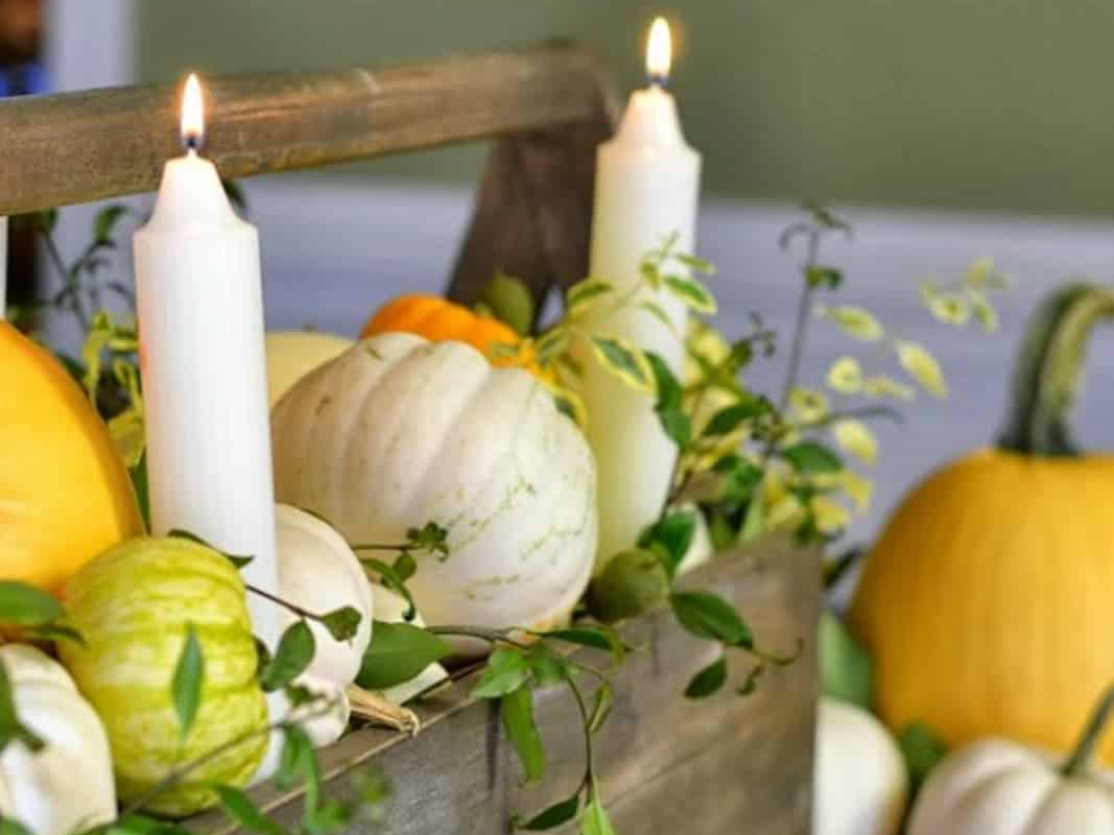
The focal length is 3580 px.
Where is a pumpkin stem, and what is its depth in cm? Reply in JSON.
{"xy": [1056, 368], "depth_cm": 124.3}
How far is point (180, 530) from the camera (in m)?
0.815
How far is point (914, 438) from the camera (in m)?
1.653
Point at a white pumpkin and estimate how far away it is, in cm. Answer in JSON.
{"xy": [446, 474], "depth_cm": 91.1}
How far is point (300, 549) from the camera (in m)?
0.851
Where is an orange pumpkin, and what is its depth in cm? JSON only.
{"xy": [457, 329], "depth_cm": 99.7}
